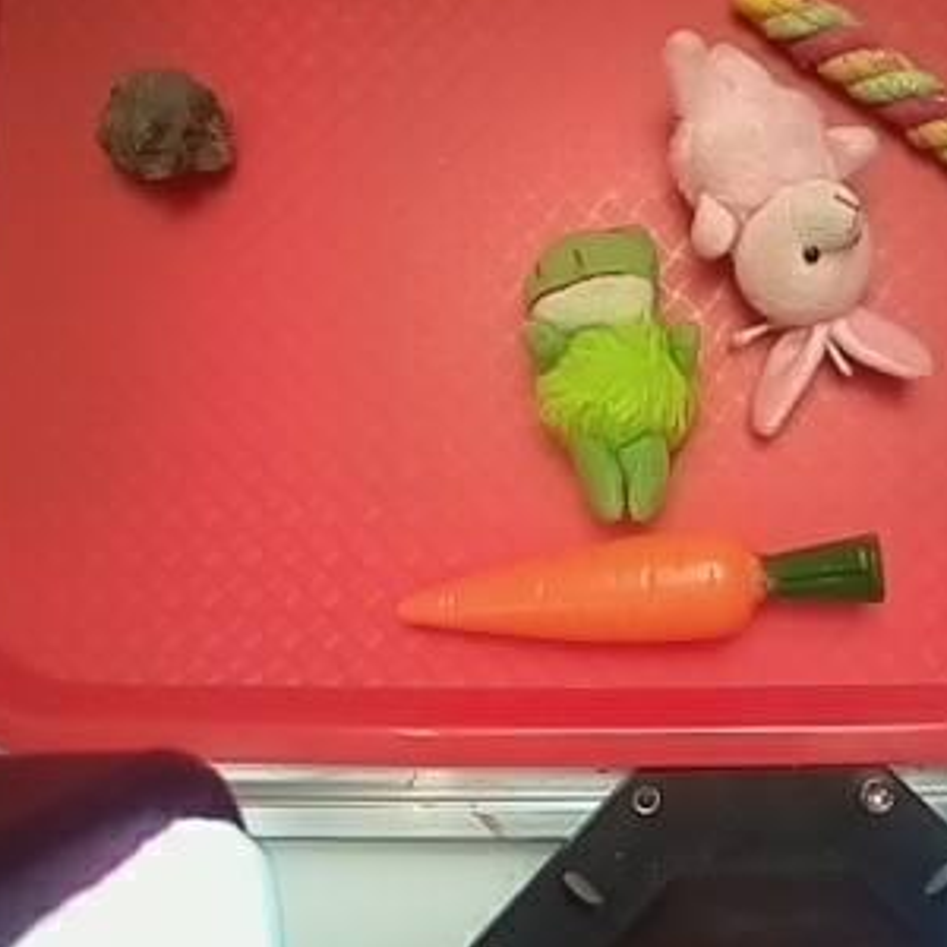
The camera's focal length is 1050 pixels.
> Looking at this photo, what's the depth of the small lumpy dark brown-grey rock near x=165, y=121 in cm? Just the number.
27.9
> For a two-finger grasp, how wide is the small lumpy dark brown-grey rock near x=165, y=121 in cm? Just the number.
3.4
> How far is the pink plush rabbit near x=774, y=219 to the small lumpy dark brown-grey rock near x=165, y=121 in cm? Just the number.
16.7
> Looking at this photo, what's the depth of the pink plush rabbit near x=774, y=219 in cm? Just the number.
27.0
